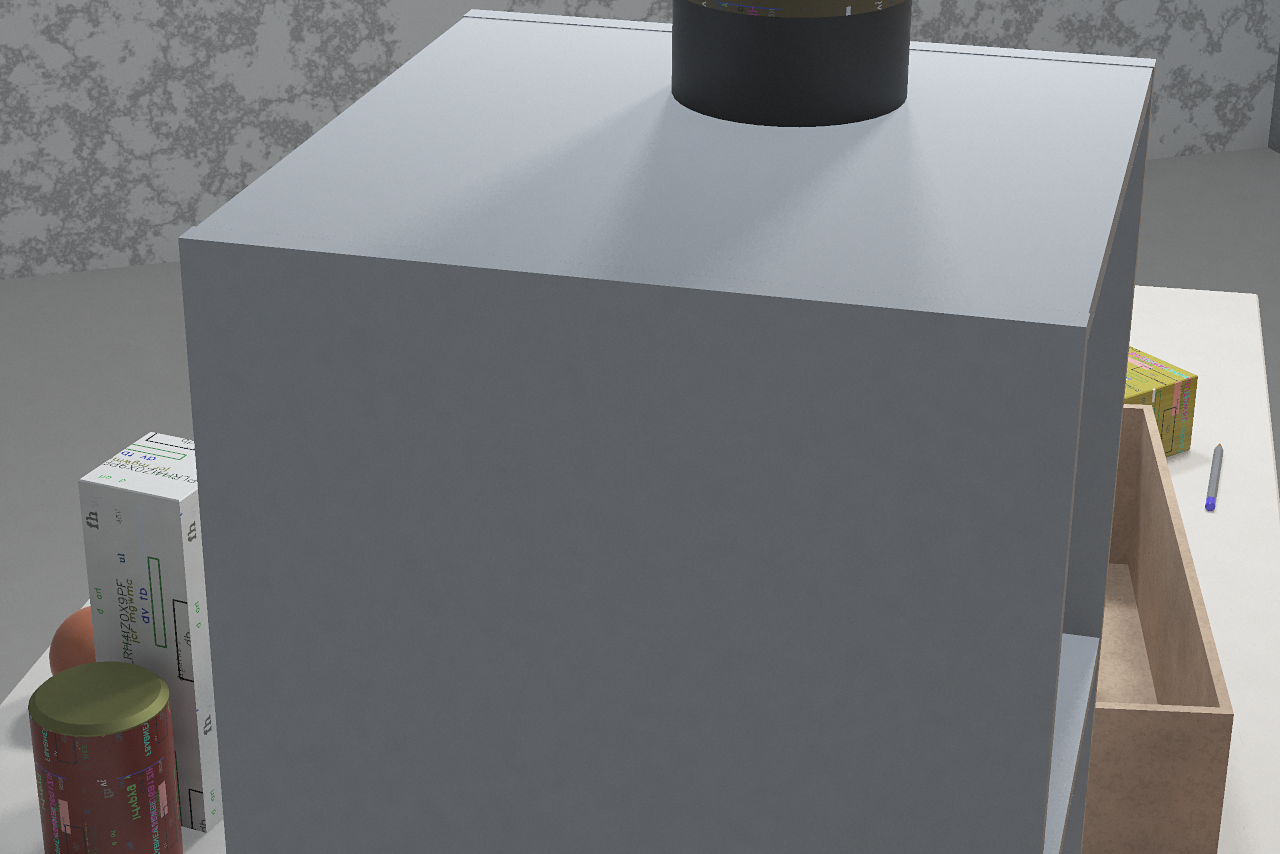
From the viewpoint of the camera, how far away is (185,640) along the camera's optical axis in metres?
1.326

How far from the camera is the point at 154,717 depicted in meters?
1.289

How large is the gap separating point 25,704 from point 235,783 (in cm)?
70.4

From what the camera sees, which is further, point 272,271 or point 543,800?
point 543,800

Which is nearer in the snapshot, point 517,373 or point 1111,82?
point 517,373

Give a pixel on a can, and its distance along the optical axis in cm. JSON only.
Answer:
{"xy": [105, 761], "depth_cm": 127.9}

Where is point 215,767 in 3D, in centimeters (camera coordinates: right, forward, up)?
(-23.9, 137.3, -19.2)

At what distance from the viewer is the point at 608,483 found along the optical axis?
2.489ft

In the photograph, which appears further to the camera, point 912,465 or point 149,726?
point 149,726

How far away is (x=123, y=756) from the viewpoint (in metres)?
1.282

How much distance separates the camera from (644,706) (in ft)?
2.586

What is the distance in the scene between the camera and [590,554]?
0.771m

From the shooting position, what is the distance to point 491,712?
2.640ft

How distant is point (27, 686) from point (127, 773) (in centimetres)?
26.3

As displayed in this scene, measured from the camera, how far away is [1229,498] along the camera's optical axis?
1776 millimetres

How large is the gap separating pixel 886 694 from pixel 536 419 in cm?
13.9

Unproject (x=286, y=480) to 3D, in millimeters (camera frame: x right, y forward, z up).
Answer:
(-114, 789, -17)

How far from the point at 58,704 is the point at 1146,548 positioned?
0.704m
